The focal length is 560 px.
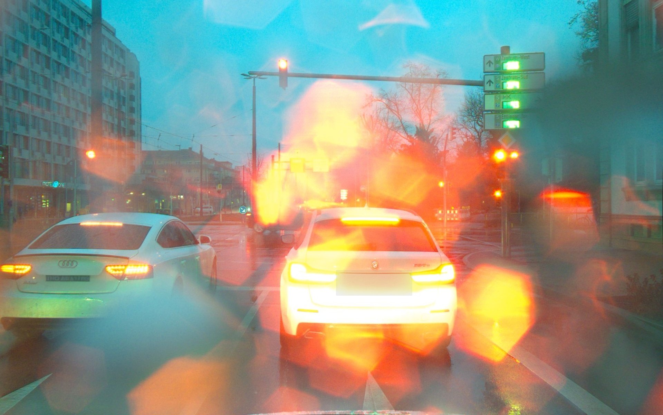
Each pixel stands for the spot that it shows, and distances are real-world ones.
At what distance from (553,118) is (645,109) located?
2824mm

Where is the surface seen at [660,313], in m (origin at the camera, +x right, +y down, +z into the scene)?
(4.35, 1.39, 7.50)

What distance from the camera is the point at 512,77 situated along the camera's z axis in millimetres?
16875

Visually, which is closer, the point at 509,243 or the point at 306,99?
the point at 509,243

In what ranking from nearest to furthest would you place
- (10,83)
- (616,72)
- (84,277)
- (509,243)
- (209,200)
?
(509,243), (84,277), (616,72), (209,200), (10,83)

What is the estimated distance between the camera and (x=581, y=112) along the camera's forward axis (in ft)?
54.0

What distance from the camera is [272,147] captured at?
6949cm

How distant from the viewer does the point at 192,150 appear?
48.6m

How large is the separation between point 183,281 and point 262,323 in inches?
77.7

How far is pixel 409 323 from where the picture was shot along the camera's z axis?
5147 mm

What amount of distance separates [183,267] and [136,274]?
0.77 m

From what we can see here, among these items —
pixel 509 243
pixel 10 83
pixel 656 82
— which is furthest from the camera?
pixel 10 83

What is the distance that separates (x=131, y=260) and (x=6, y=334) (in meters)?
1.35

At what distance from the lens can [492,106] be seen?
17.0 m

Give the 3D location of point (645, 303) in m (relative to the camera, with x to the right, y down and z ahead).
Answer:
(4.44, 1.37, 8.02)

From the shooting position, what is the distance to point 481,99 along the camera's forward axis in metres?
17.1

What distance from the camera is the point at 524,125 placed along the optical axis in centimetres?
1684

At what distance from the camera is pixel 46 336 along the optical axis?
18.2ft

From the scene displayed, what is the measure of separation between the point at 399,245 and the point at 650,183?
47.2 ft

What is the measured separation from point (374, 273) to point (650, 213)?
14.5 metres

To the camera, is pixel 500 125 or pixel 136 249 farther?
pixel 500 125

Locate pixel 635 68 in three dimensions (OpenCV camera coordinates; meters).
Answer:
(9.20, -3.98, 17.16)

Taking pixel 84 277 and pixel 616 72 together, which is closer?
pixel 84 277
